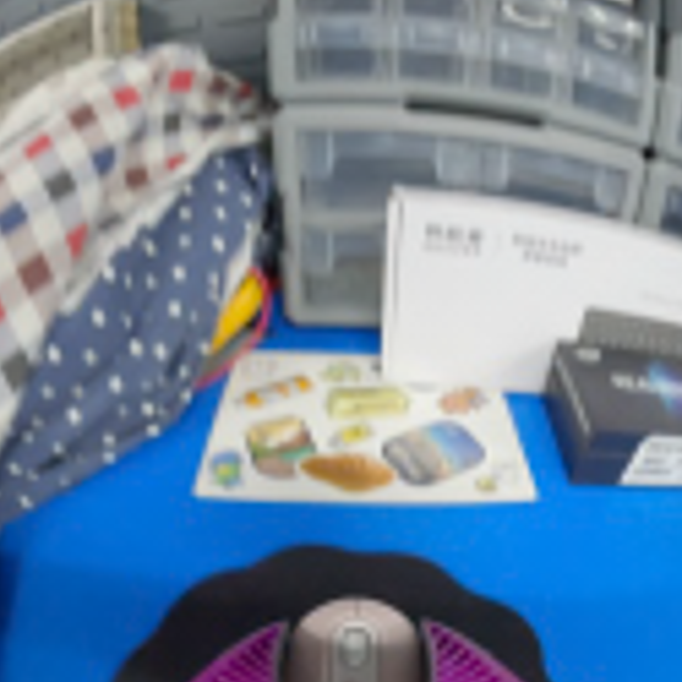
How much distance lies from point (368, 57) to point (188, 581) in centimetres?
35.7

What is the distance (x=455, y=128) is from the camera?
31.9 cm

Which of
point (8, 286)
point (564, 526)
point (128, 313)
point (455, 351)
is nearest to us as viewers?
point (8, 286)

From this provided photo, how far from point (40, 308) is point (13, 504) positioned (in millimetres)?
130

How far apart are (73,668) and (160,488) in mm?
130

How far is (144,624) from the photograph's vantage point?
0.199 meters

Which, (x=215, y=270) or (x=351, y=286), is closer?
(x=215, y=270)

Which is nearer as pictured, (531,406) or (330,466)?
(330,466)

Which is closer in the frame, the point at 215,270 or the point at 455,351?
the point at 215,270

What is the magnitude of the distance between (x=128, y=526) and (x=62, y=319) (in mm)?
133

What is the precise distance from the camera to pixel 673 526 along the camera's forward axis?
24.3 cm

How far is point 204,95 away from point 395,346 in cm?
26.4

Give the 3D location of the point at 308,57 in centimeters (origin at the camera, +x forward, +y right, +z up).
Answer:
(30.0, -2.3, 21.0)

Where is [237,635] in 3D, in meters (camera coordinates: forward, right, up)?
(0.194, -0.051, -0.139)

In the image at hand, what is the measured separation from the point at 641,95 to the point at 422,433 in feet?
1.053

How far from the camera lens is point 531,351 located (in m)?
0.335

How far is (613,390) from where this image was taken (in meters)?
0.278

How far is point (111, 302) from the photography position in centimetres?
27.2

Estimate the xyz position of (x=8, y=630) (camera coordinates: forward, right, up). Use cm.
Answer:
(18.3, -19.4, -15.1)

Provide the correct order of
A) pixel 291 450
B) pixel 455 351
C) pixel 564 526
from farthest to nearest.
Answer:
pixel 455 351, pixel 291 450, pixel 564 526

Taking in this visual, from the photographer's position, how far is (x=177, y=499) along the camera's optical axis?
0.891 feet

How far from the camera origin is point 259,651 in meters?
0.110

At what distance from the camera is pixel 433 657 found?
4.15 inches
